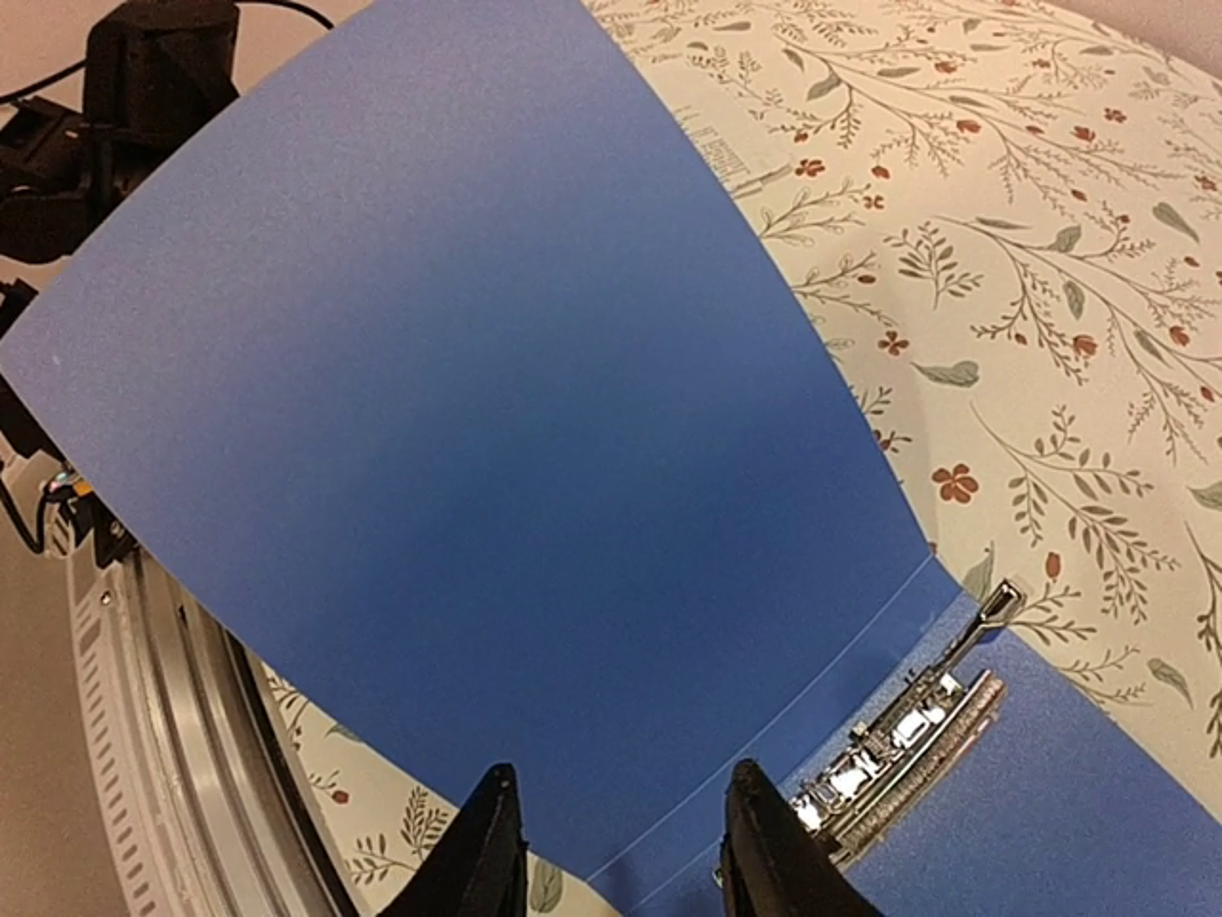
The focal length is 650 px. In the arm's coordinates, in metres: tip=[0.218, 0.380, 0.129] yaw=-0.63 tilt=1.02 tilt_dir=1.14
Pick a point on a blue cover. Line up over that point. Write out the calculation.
Blue cover: at (499, 440)
Where the gripper would land: (731, 800)
Gap right in the image ≈ -0.027 m
Gap up in the image ≈ 0.072 m
Image right, in the arm's axes = (cos(yaw), sin(yaw)) = (cos(-0.63), sin(-0.63)) = (0.808, -0.589)
Image up, in the arm's axes = (-sin(yaw), cos(yaw)) = (0.589, 0.808)
Move = gap right · image right + gap up · image up = -0.027 · (0.808, -0.589) + 0.072 · (0.589, 0.808) = (0.021, 0.074) m
New position = tip + move = (0.218, 0.380) + (0.021, 0.074) = (0.239, 0.454) m
Distance to move = √(0.021² + 0.074²) = 0.077 m
Lined up to begin with (within 0.02 m)? 0.077 ≥ 0.02, so no
